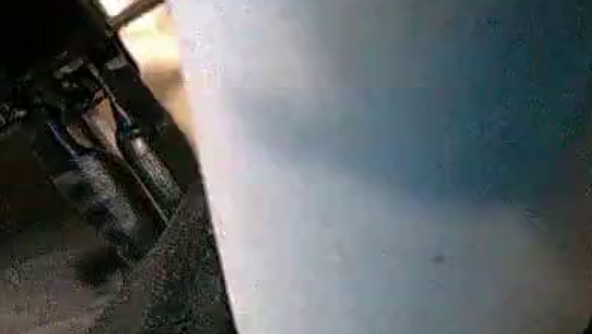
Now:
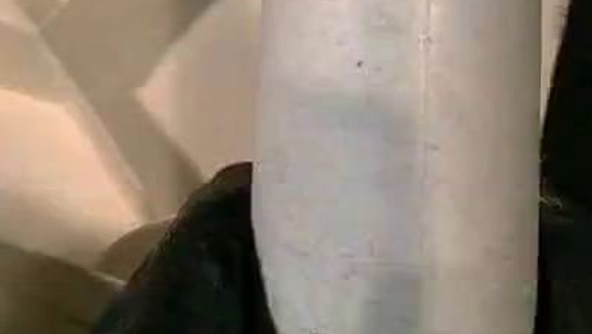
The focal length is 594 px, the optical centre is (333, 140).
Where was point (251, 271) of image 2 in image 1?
on the gripper
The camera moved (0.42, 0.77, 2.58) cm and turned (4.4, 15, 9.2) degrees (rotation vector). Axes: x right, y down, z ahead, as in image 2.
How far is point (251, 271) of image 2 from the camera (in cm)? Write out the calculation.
In image 1: it moves with the camera, so can't triangulate
Estimated depth ~ 7.9 cm
